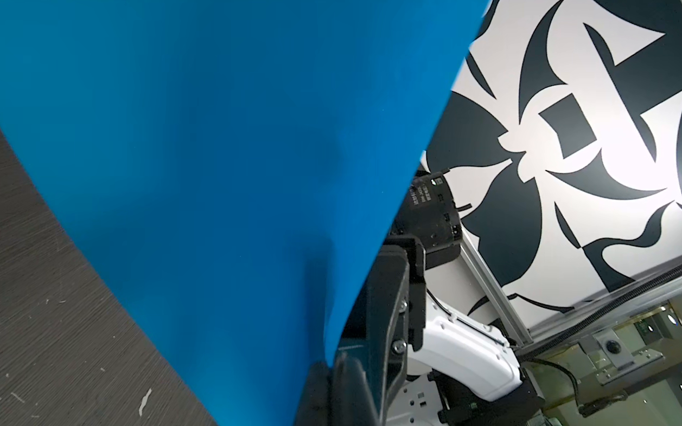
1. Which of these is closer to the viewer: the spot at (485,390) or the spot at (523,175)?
The spot at (485,390)
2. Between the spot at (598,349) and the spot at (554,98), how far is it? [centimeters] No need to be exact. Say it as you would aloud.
Forty-six centimetres
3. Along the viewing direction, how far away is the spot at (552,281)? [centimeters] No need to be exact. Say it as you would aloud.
Seventy-six centimetres
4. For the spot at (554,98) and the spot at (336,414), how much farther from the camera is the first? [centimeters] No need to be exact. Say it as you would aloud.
Fifty-seven centimetres
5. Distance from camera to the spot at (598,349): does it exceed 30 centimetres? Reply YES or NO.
YES
